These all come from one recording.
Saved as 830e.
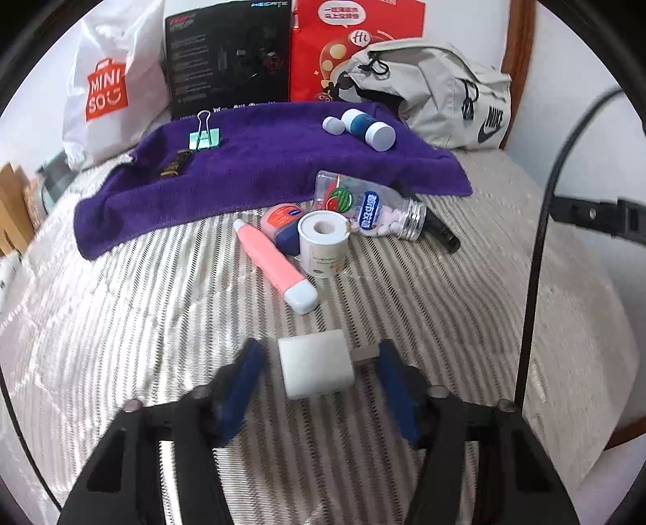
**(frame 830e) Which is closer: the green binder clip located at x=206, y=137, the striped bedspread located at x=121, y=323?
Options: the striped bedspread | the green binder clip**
the striped bedspread

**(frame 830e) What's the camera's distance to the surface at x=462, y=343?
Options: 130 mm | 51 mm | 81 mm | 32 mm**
130 mm

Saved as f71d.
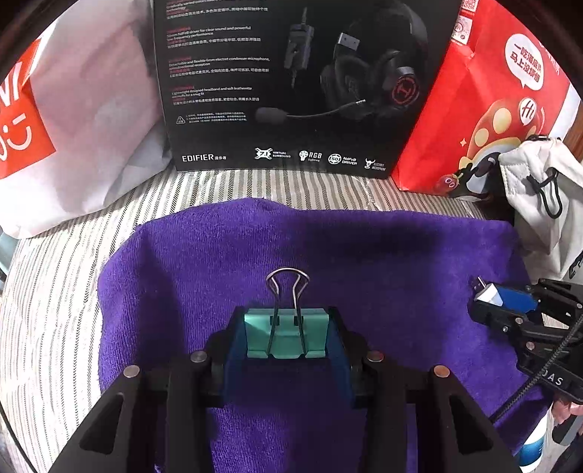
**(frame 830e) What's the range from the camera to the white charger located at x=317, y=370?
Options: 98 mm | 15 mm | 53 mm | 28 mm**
98 mm

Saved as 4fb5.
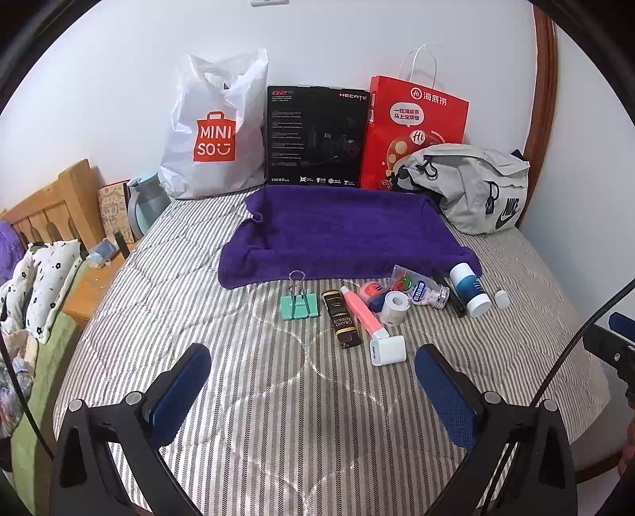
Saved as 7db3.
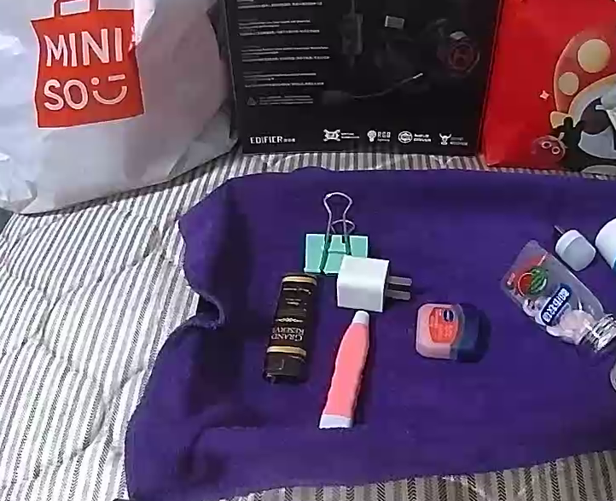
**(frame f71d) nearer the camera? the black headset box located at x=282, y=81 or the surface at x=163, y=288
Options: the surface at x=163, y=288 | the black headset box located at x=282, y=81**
the surface at x=163, y=288

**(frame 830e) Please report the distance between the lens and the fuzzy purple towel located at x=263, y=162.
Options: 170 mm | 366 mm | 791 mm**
170 mm

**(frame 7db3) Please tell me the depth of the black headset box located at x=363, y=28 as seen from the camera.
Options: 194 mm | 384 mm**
384 mm

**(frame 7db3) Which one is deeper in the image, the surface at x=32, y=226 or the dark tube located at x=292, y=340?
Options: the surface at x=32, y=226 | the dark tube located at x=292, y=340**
the surface at x=32, y=226

